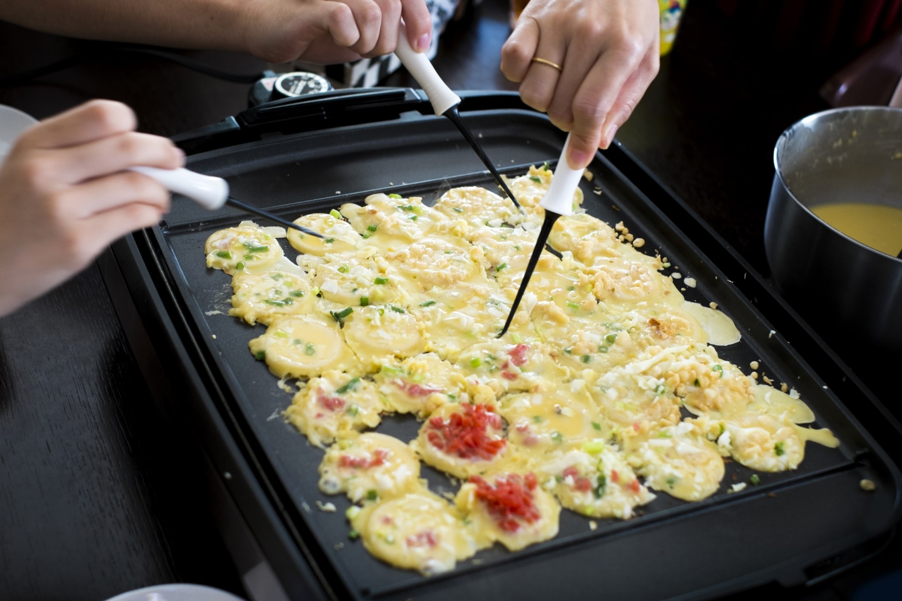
1. As seen in the photo, which lies farther from the camera: the griddle control knob or the metal skewer at [552, 213]?
The griddle control knob, by depth.
2. How far off is the griddle control knob at [299, 85] from the metal skewer at [552, 213] in m?
About 0.299 metres apart.
3. Check whether the spot at pixel [699, 109] lies at a greater depth than the spot at pixel [328, 246]. (yes/no)
yes
4. i need the depth for the spot at pixel [324, 358]
Use m.
Roughly 0.746 metres from the viewpoint.
5. Quick one: depth of the spot at pixel [298, 412] in m?
Close to 0.710 metres.
6. From the spot at pixel [298, 412], how far is the spot at pixel [699, 109] in m?
~0.616 metres
7. How far apart are the spot at pixel [328, 246] and the spot at pixel [324, 358] in real space, point to point in m?
It's about 0.112 metres.
